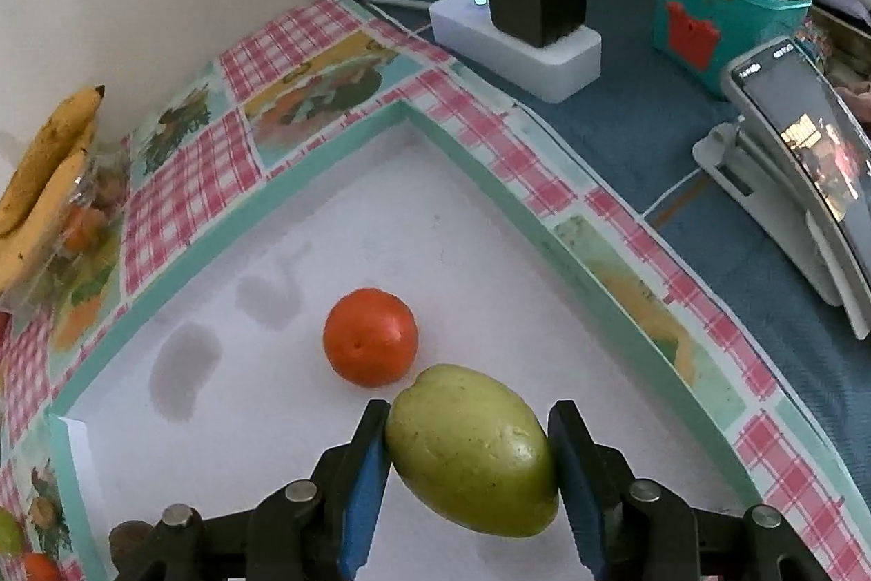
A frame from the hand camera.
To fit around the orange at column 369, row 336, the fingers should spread 3.5 centimeters.
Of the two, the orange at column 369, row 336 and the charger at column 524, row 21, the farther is the charger.
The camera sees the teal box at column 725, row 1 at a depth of 14.6 centimeters.
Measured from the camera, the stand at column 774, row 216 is 16.4 centimeters away.
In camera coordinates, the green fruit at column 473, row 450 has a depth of 9.4 centimeters.
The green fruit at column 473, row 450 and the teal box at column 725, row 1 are 23.6 centimeters apart.
